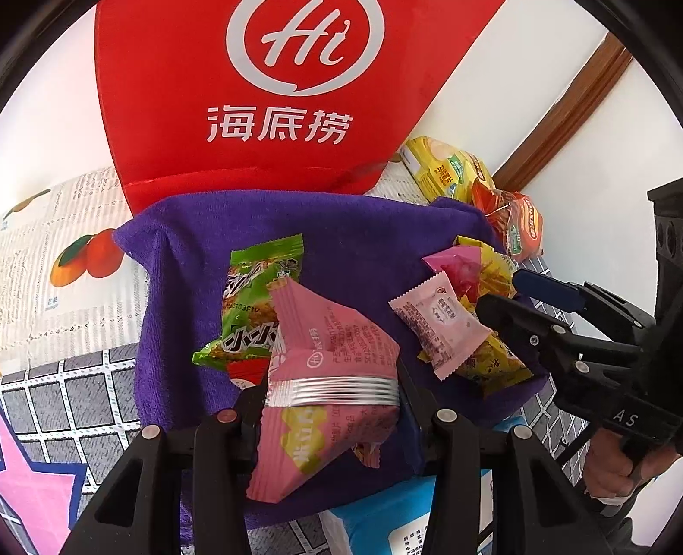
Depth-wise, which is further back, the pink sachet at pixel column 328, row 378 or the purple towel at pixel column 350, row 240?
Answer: The purple towel
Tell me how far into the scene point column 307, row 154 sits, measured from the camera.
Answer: 0.179 m
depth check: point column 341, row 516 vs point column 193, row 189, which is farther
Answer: Point column 193, row 189
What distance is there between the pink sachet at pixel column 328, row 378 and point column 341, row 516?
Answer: 0.078 m
